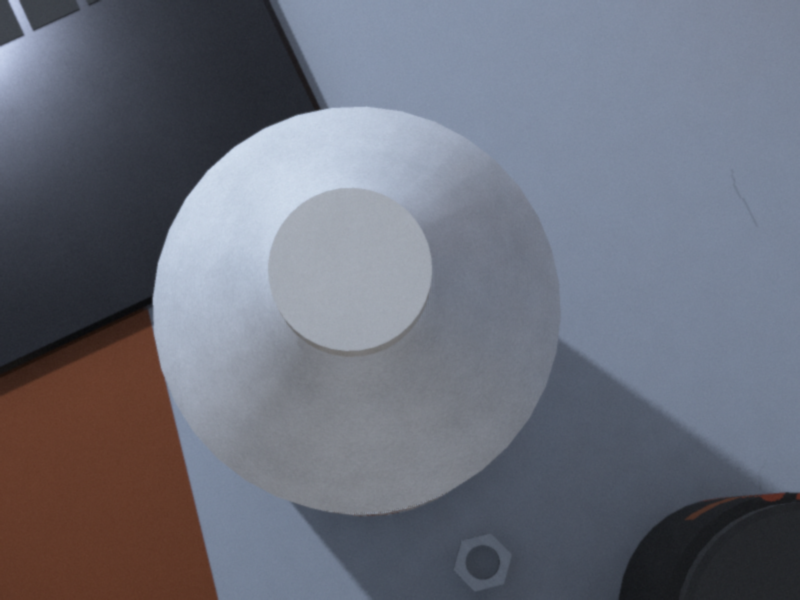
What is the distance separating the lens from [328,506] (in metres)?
0.505

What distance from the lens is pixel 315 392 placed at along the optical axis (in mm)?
467

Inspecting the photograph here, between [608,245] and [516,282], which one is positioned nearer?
[516,282]

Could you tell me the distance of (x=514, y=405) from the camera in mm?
500

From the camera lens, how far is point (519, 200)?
20.03 inches

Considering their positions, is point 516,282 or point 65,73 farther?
point 65,73

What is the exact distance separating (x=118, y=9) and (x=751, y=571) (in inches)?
11.01

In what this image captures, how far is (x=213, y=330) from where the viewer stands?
48.3 cm

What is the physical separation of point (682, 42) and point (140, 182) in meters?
0.177

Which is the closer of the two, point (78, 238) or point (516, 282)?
point (516, 282)

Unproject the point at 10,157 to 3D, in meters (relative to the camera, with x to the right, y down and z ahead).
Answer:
(-0.121, -0.044, 0.736)

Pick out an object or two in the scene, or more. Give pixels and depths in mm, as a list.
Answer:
- bottle (356, 310): 432 mm

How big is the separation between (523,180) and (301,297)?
0.323 meters

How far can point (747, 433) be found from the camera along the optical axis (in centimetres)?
74.0

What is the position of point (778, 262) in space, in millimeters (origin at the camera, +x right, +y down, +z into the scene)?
(119, -12, 746)

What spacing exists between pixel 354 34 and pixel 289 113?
0.036m

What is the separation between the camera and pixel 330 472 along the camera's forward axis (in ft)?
1.615

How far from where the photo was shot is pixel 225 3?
741mm
